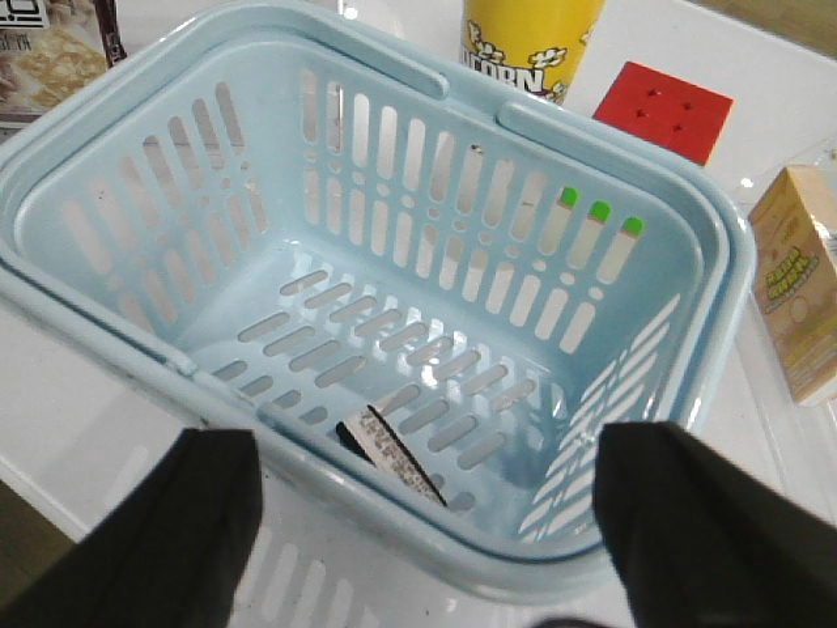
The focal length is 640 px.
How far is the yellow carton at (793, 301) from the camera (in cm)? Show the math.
Physical span ~ 16.4 cm
Edges: (793, 166), (793, 395)
Span in pixels = 395 - 166 = 229 px
Distance from the camera = focal length * physical span / span in pixels = 640 * 16.4 / 229 = 45.8 cm
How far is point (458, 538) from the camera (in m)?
0.212
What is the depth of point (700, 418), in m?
0.243
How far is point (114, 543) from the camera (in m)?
0.081
